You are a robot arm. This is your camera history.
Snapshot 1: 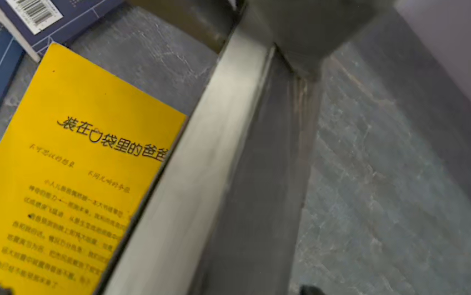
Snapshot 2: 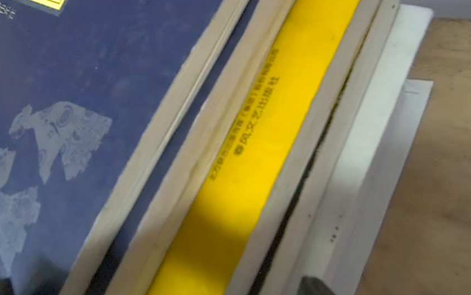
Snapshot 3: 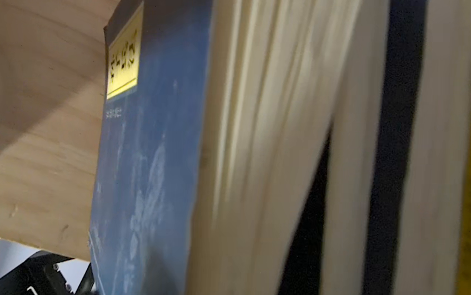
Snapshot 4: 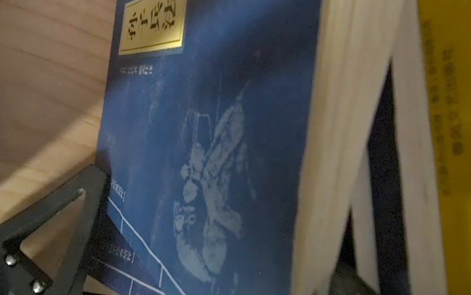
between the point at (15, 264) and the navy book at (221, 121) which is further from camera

point at (15, 264)

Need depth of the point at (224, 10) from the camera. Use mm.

122

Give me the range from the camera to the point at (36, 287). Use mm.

175

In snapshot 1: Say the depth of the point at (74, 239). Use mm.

223

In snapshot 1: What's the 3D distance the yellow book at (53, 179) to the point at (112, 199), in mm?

41

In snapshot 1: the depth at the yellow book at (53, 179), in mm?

224

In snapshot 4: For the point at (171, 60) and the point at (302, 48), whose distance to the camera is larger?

point at (171, 60)

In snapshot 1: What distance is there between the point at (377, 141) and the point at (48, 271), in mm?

365

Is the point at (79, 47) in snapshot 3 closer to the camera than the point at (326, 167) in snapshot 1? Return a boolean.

True

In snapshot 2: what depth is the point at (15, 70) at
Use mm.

136

